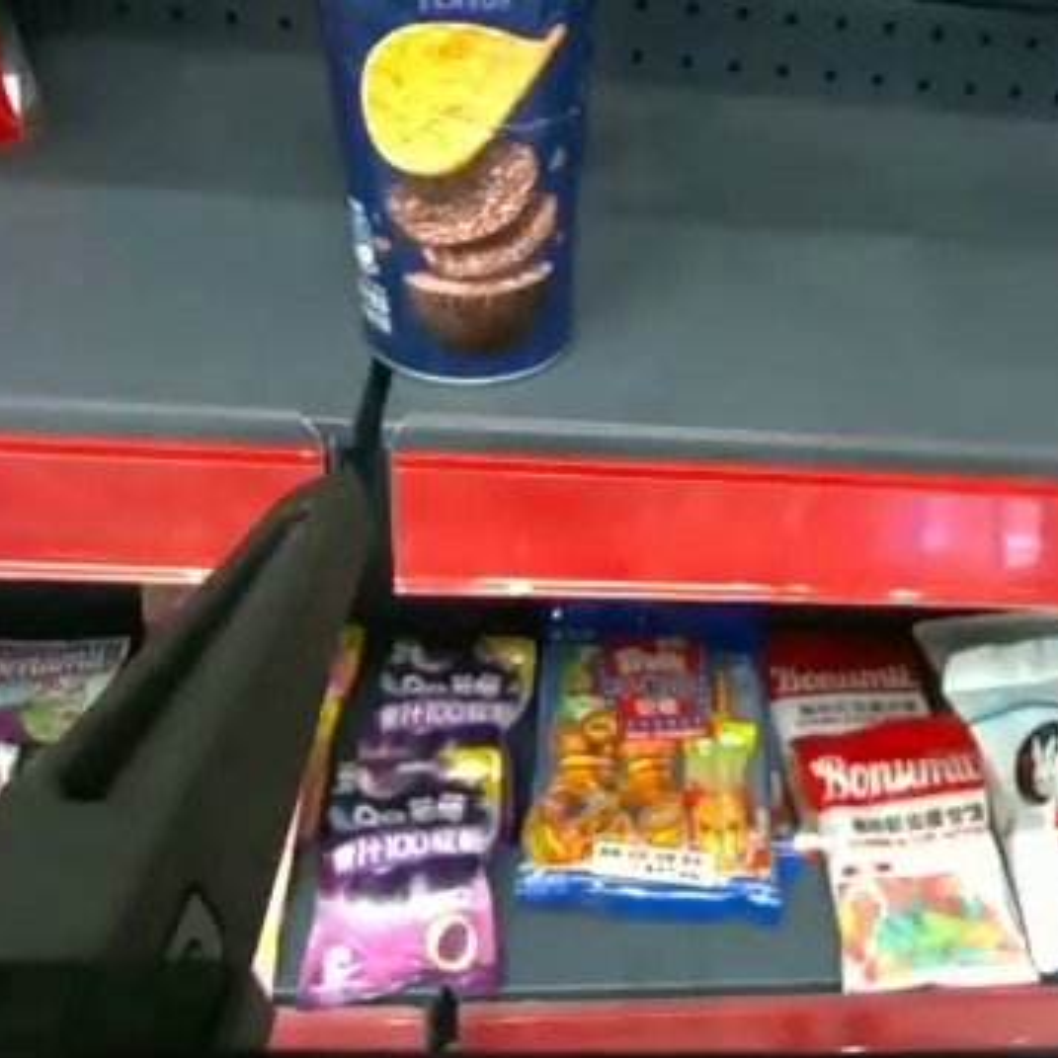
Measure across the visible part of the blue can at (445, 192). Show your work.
Real size ≈ 5.9 cm
Endpoints: (348, 192), (576, 192)
Size in pixels = 576 - 348 = 228 px
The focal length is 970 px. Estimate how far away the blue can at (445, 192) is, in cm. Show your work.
Depth = focal length · real size / size in pixels = 970 · 5.9 / 228 = 25.1 cm
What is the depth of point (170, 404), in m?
0.26
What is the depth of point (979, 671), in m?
0.70
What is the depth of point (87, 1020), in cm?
6.1
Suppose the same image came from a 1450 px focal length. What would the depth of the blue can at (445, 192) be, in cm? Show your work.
Depth = focal length · real size / size in pixels = 1450 · 5.9 / 228 = 37.5 cm
